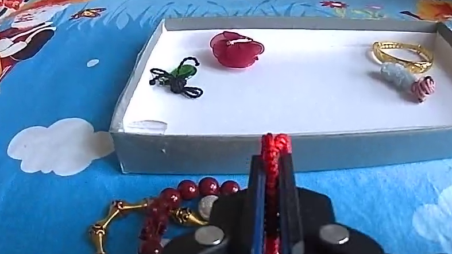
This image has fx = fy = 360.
- width of the dark red flower clip seen at (233, 50): 0.044 m
- Euclidean the blue bedsheet seen at (0, 192)–the dark red flower clip seen at (233, 50): 0.215 m
